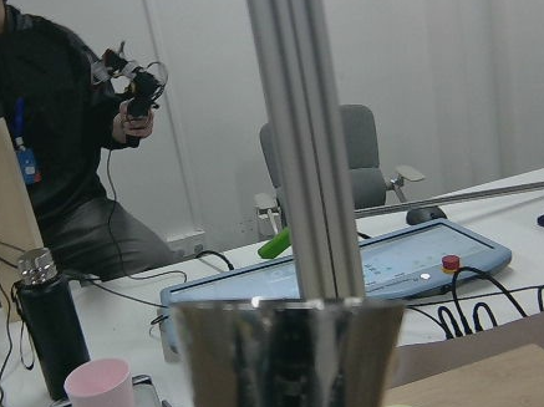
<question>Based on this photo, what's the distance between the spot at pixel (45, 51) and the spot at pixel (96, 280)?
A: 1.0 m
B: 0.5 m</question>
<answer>B</answer>
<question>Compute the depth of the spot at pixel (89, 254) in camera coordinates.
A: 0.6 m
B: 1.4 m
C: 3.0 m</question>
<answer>B</answer>
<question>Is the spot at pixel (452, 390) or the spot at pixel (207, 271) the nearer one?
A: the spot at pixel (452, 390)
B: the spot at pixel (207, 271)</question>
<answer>A</answer>
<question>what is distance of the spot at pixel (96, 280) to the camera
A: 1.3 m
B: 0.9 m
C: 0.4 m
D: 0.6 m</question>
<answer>A</answer>
